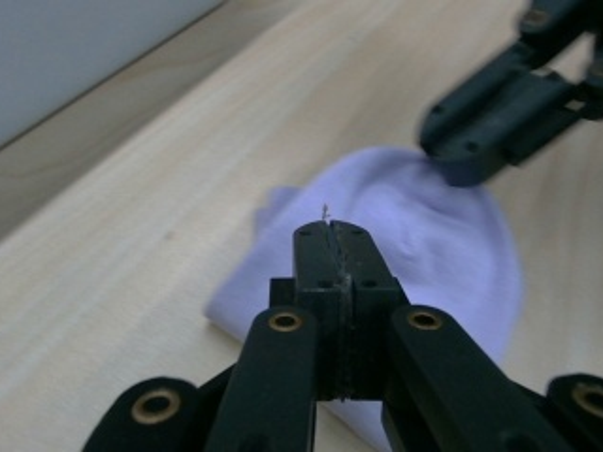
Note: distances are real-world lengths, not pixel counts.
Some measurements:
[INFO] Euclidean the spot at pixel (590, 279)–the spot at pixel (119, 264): 19.0cm
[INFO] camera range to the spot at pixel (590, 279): 17.6cm
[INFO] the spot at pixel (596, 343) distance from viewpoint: 16.0cm
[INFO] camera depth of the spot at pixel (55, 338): 12.3cm
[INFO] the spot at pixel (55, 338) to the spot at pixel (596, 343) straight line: 19.4cm
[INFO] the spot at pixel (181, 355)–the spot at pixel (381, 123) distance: 13.9cm
